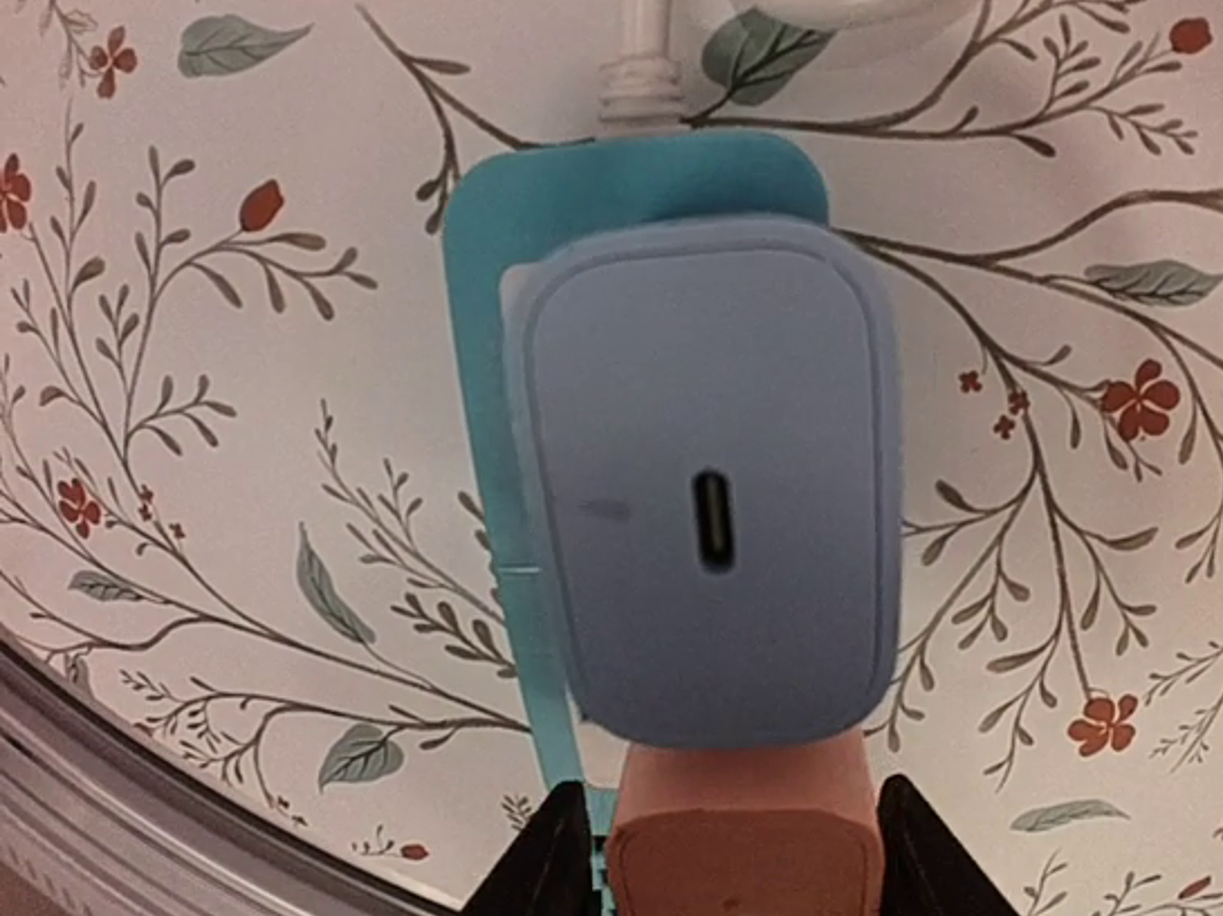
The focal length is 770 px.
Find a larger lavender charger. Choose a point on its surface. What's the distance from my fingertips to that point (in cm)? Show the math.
Where the fingertips would meet: pixel (731, 815), depth ≈ 9.3 cm
Larger lavender charger: pixel (701, 517), depth ≈ 5.5 cm
Forward = object depth - fingertip depth = 5.5 - 9.3 = -3.8 cm
Right of the fingertips ≈ -0.3 cm
Down from the fingertips ≈ -4.6 cm
Distance = √(forward² + right² + down²) = √((-3.8)² + (-0.3)² + (-4.6)²) = 6.0 cm
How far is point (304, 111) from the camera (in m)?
0.12
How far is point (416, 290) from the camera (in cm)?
12.4
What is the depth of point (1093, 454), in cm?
12.7
